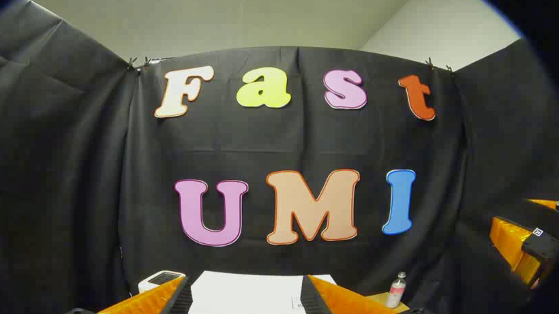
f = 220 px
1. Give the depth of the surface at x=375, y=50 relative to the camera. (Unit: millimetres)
1831 millimetres
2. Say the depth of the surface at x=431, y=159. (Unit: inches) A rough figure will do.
32 inches
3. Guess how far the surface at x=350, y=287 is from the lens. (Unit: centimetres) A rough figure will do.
69 centimetres
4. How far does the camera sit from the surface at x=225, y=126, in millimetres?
861 millimetres
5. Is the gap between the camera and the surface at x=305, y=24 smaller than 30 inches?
nope
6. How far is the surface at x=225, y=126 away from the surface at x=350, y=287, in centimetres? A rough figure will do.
90 centimetres
